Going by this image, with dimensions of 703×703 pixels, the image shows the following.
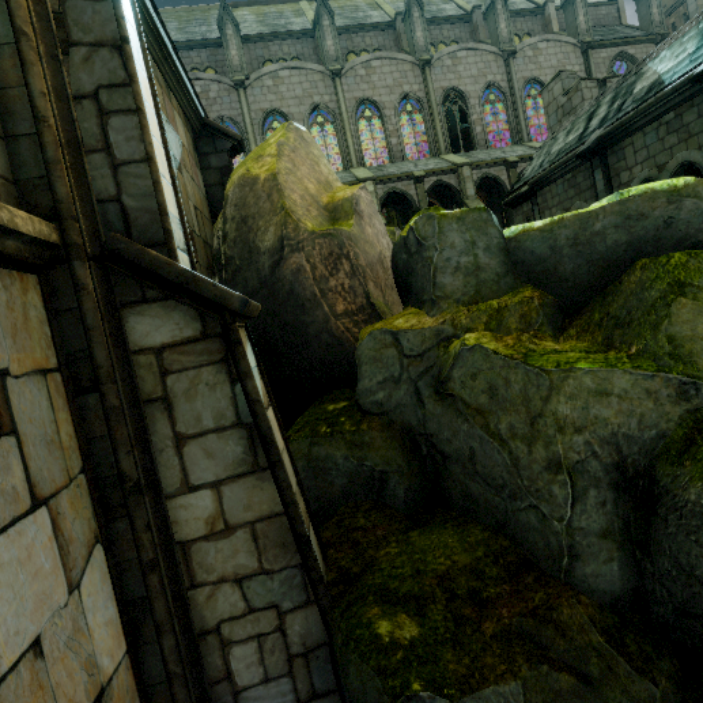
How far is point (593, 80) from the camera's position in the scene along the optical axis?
44.8 feet

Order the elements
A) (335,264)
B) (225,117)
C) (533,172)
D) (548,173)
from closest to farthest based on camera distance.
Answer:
(335,264) → (548,173) → (533,172) → (225,117)

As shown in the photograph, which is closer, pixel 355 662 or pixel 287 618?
pixel 355 662

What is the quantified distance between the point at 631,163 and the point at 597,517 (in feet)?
36.3

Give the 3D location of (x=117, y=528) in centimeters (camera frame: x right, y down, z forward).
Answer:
(-154, 117, 307)

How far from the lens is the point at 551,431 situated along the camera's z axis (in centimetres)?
312

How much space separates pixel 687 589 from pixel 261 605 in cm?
298

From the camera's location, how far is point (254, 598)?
3.33 metres

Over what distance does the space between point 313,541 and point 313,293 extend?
11.3 feet

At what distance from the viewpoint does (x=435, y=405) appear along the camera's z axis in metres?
4.44

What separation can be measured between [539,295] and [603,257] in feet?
2.25

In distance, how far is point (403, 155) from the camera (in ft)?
92.3

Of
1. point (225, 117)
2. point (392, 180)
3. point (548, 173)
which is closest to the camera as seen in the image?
point (548, 173)

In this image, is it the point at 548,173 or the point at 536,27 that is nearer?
the point at 548,173

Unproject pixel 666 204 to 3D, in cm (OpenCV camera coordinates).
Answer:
(284, -133, 367)

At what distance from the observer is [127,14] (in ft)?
10.9

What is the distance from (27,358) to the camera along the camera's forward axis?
2.62 meters

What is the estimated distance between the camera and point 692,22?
944cm

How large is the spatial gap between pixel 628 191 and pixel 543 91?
1497 cm

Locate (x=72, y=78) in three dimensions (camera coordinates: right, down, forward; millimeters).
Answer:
(-1883, -1870, 3038)

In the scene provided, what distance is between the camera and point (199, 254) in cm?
778

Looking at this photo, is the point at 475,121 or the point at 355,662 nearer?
the point at 355,662

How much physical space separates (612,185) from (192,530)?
42.6 feet
